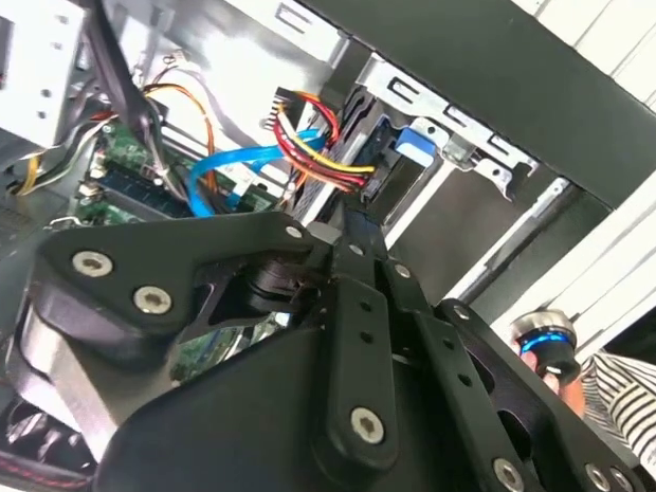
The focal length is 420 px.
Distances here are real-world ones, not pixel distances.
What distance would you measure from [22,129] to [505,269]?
0.22m

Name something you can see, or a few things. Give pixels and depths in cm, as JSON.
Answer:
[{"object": "striped sleeve", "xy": [623, 405], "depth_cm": 67.0}]

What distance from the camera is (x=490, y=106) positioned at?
6.05 inches

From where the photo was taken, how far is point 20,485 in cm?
30.9

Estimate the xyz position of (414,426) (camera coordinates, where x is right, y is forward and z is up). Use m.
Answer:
(0.016, 0.077, -0.033)

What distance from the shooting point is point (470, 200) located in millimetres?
267

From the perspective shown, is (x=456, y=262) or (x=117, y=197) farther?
(x=117, y=197)

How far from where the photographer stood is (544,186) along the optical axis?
0.17 meters

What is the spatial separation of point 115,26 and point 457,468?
0.28 meters

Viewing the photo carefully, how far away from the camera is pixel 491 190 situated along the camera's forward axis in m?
0.25

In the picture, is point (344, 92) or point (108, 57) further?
point (108, 57)

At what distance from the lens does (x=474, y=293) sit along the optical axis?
0.664 feet

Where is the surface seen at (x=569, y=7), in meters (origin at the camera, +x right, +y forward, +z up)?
(0.170, 0.291, 0.167)

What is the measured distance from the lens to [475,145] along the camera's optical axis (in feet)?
0.60

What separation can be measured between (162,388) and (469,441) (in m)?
0.05

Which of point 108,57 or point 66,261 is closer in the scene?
point 66,261

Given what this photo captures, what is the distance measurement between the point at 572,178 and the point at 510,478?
0.14m

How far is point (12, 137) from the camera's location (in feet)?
0.69
